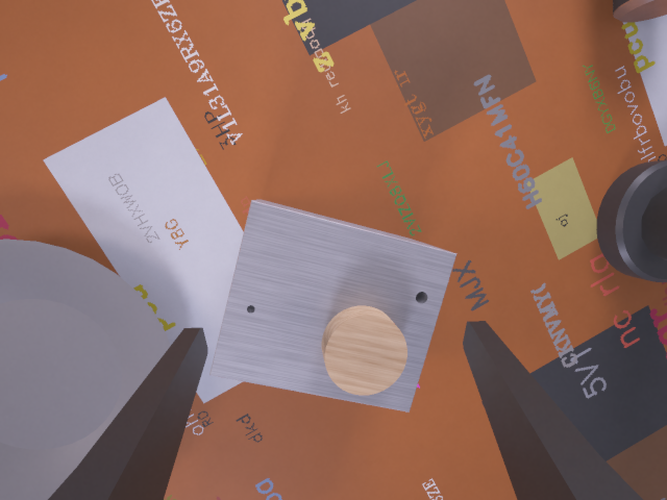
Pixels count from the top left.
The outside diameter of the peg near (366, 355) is 41 mm.
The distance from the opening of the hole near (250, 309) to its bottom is 7 mm.
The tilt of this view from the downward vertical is 11°.
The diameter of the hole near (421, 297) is 6 mm.
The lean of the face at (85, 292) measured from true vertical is 68°.
